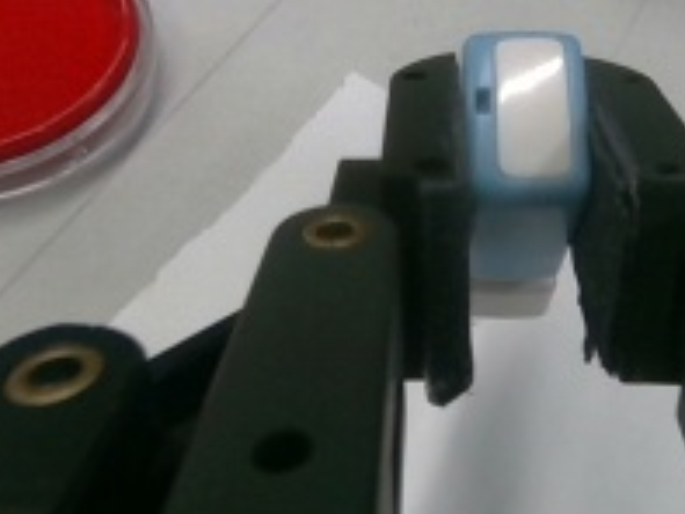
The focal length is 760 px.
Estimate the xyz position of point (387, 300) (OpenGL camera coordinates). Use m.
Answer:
(0.004, -0.004, -0.067)

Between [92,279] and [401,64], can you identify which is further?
[401,64]

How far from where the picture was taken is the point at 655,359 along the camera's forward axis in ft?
0.28

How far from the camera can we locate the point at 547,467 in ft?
0.52

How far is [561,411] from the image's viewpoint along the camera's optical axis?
16.3 centimetres

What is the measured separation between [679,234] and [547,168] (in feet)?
0.06

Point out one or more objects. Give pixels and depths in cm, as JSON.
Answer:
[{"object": "small stamp", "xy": [523, 171], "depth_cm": 9.0}]

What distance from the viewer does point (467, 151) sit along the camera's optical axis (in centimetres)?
8.9

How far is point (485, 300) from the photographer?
0.11 metres

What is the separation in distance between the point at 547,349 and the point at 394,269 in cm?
10.7

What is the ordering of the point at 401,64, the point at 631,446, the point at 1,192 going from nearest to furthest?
the point at 631,446, the point at 1,192, the point at 401,64

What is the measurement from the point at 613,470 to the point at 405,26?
131mm

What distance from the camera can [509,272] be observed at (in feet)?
0.34

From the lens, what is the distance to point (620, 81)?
95 millimetres

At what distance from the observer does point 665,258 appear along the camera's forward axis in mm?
78

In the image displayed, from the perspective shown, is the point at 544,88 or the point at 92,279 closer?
the point at 544,88

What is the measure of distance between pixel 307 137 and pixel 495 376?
76 mm

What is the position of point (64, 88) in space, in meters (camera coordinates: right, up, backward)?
(-0.063, 0.039, -0.183)
